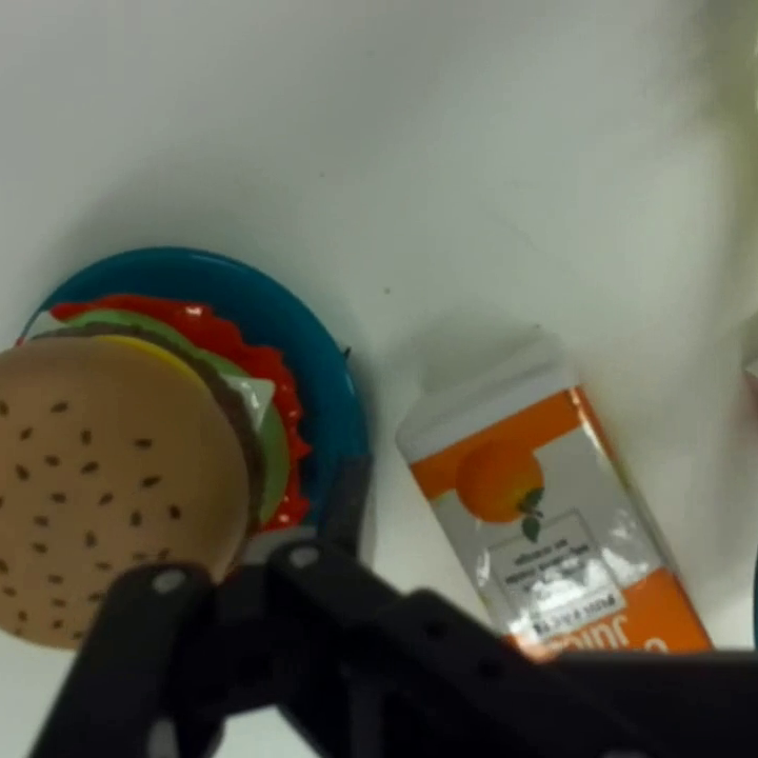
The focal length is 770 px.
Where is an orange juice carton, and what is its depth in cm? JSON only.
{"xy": [504, 445], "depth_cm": 17.6}
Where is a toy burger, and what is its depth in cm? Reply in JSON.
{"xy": [116, 454], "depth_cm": 14.0}
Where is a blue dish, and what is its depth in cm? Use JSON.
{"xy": [158, 272], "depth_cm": 18.7}
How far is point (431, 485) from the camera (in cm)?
18.0
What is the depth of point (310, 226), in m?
0.19
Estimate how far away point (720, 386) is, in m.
0.19
